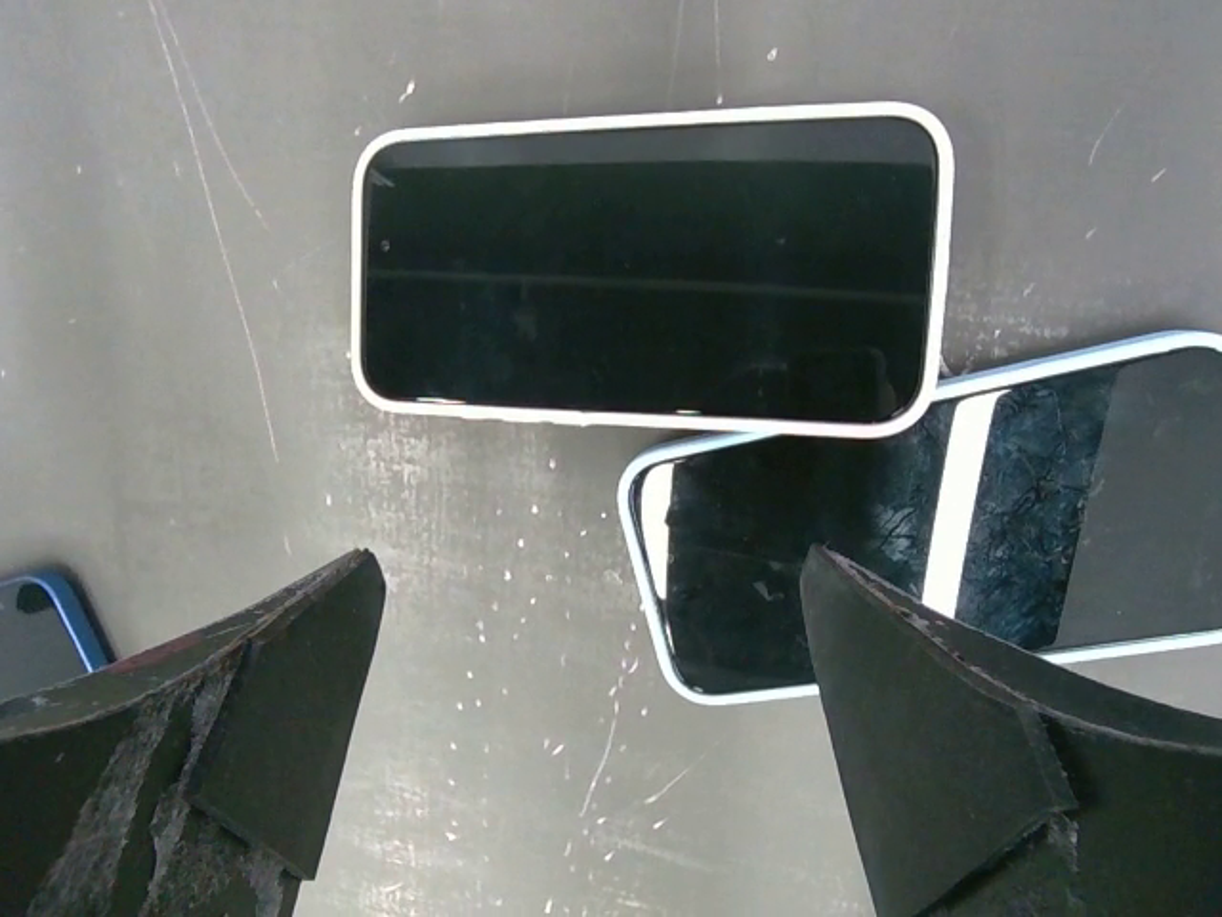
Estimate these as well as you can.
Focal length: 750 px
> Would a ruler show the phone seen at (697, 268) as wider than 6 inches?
No.
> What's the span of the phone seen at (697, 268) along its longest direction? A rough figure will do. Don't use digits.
Six inches.
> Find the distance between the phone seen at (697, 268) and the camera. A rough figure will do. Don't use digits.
Seven inches.
